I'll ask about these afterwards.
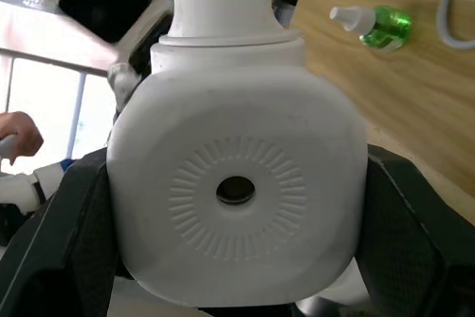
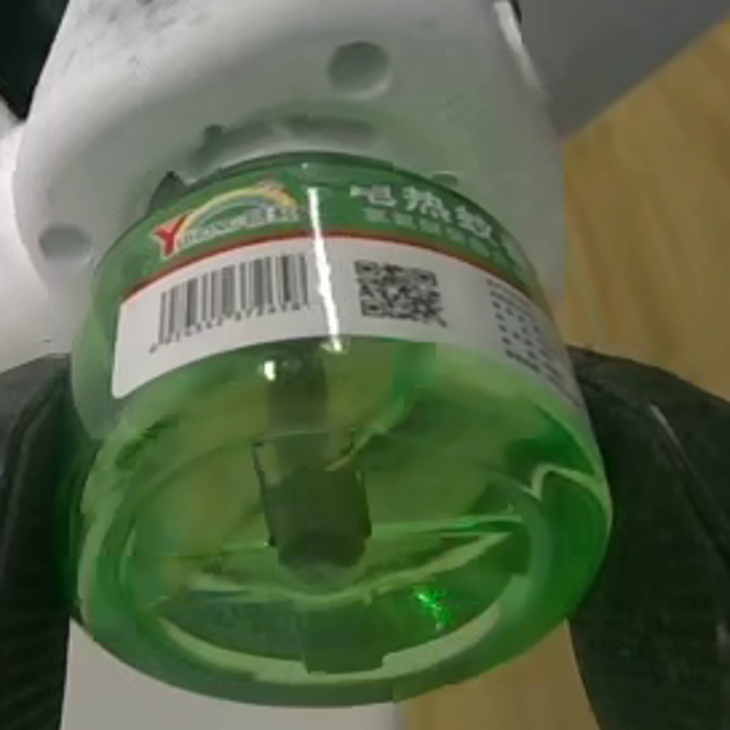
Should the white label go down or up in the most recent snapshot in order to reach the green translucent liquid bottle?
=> down
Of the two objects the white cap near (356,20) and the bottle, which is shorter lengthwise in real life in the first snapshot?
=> white cap
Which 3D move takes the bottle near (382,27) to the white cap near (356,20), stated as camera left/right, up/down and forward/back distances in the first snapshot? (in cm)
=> left by 2.8, then up by 0.6, then back by 0.3
